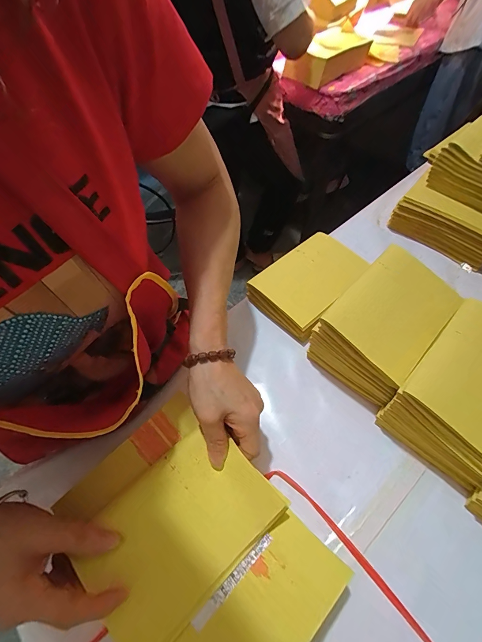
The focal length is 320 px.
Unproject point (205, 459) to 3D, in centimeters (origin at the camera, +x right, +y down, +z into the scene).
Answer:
(-3.4, 13.3, 30.9)

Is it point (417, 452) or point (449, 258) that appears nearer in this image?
point (417, 452)

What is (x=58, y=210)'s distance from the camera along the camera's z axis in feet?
0.60

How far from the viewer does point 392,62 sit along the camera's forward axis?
1.13 metres

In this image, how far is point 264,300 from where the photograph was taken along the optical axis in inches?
18.54

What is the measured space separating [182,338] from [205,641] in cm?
29.8

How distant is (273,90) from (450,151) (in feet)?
2.40

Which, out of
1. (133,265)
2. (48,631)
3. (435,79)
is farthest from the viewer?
(435,79)

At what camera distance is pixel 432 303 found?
0.40 metres

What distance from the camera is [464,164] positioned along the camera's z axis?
47.9 centimetres

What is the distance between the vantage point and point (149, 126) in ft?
0.79

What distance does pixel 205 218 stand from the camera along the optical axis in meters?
0.33

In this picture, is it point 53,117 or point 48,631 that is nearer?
point 53,117

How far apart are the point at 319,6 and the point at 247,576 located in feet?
5.16

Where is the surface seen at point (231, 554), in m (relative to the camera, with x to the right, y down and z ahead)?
(-0.008, 0.198, 0.272)

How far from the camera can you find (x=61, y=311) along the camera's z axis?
21.5 cm

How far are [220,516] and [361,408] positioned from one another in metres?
0.22

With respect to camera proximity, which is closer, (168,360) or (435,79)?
(168,360)

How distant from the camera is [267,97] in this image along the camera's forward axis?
3.280ft

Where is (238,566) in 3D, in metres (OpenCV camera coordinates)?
(-0.002, 0.209, 0.275)

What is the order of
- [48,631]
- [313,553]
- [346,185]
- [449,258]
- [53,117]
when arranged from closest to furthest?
[53,117]
[313,553]
[48,631]
[449,258]
[346,185]

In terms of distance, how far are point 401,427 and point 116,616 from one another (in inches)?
12.55

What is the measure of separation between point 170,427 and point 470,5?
1688 mm
